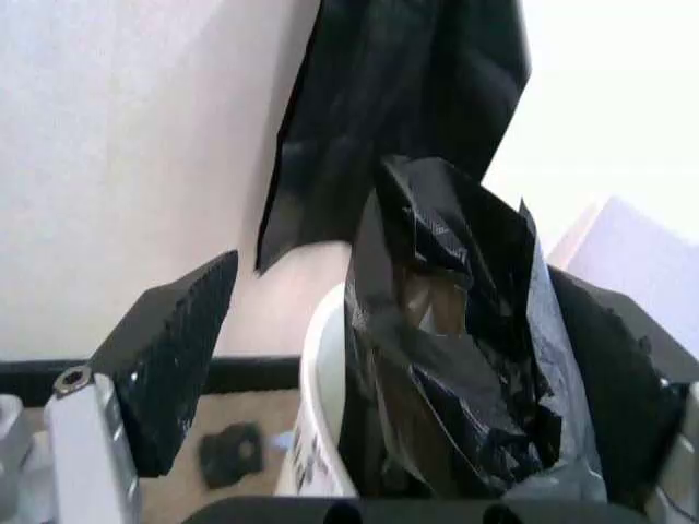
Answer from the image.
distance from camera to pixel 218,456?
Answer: Relative to the camera, pixel 218,456 sits at a depth of 17.6 inches.
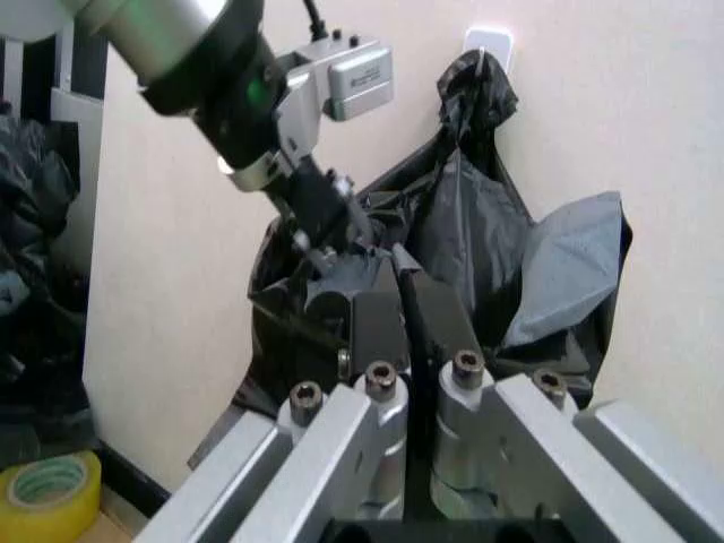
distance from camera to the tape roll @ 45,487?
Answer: Relative to the camera, the tape roll @ 45,487 sits at a depth of 21.2 inches.
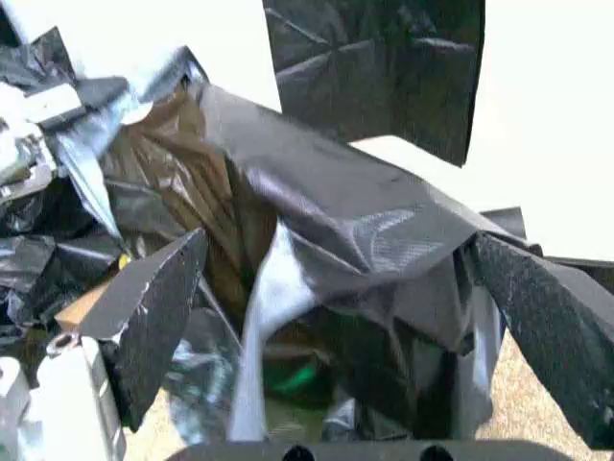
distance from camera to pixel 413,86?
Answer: Relative to the camera, pixel 413,86 sits at a depth of 17.1 inches.
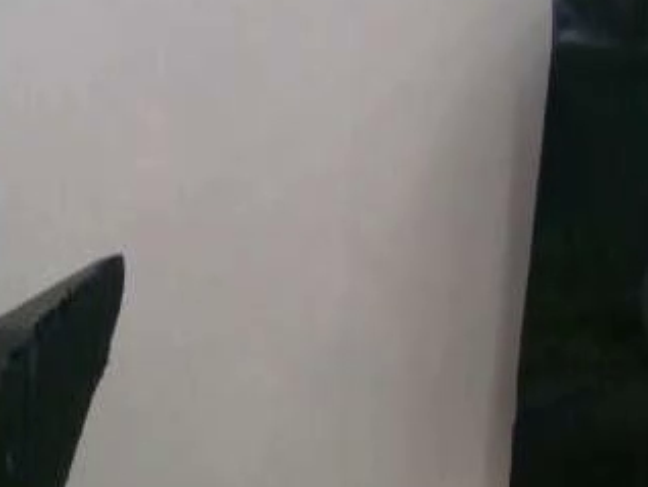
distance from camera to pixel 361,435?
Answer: Relative to the camera, pixel 361,435 sits at a depth of 20.0 inches.
